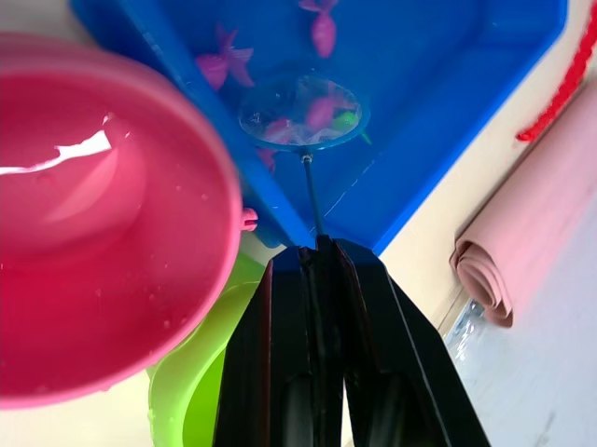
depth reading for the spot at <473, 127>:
10.6 in
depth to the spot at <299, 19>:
8.0 in
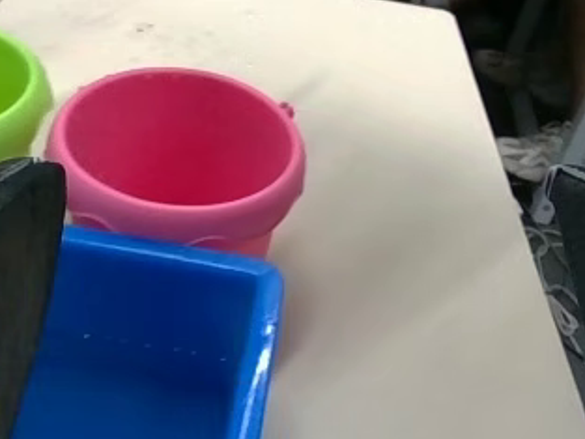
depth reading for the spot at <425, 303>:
14.6 in
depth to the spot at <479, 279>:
15.2 in
